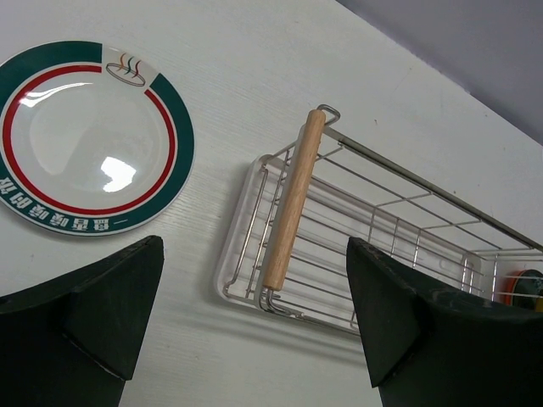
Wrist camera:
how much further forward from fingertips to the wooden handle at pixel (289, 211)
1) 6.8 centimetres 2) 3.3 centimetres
1)
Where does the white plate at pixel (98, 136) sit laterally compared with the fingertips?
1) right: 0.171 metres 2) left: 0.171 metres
2)
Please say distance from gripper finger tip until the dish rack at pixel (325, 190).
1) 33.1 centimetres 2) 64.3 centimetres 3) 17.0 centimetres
1)
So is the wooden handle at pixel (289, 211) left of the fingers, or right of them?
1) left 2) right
2)
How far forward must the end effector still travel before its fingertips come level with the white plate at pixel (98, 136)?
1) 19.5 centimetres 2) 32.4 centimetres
1)
